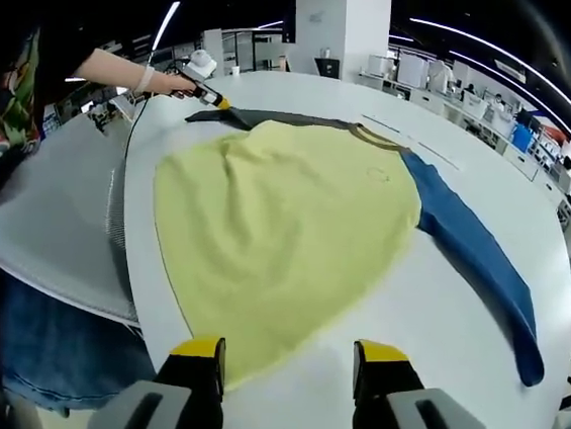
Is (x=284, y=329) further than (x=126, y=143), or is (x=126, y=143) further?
(x=126, y=143)

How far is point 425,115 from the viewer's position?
668 mm

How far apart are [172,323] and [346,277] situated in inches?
5.84

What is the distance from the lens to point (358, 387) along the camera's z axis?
6.7 cm

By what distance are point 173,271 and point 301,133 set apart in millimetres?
317

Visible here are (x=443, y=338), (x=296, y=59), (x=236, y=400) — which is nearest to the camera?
(x=236, y=400)

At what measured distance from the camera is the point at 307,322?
0.454 feet

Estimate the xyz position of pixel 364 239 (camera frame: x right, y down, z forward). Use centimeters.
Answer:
(7.6, 2.3, 19.5)

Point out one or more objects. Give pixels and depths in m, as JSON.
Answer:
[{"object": "yellow shirt", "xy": [276, 235], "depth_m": 0.200}]

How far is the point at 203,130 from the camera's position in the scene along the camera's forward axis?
0.438 meters

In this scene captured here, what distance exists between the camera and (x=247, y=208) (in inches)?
8.88

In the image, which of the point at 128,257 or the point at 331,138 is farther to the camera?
the point at 331,138

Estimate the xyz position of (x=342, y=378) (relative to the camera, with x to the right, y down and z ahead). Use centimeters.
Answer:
(3.8, 10.6, 10.6)

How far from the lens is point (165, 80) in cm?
37.8

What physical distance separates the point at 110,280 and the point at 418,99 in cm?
260.6

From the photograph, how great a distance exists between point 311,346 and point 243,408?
0.065m

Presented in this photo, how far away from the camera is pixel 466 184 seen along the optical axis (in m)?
0.297

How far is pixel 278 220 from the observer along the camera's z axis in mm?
214
